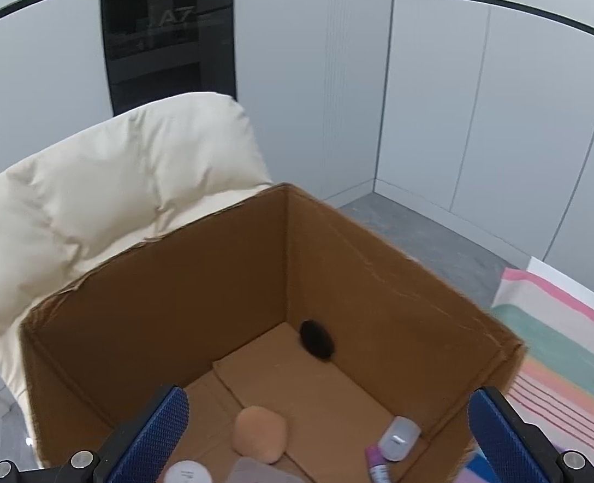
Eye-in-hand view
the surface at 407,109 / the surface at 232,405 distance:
1372 millimeters.
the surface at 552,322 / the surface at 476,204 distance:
968 millimeters.
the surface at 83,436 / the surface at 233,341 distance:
230 millimeters.
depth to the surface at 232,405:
365 millimeters.
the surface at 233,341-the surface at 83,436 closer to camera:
The surface at 83,436.
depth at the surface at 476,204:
1262 millimeters.
